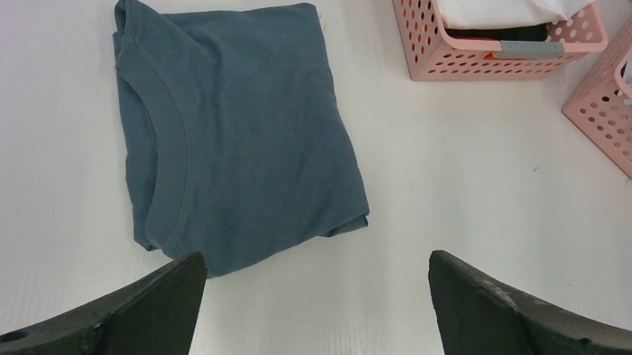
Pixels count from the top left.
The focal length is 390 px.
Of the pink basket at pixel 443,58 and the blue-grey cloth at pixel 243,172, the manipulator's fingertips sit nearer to the blue-grey cloth.
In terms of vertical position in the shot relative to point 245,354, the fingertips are further up.
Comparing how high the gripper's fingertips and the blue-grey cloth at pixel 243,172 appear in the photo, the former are lower.
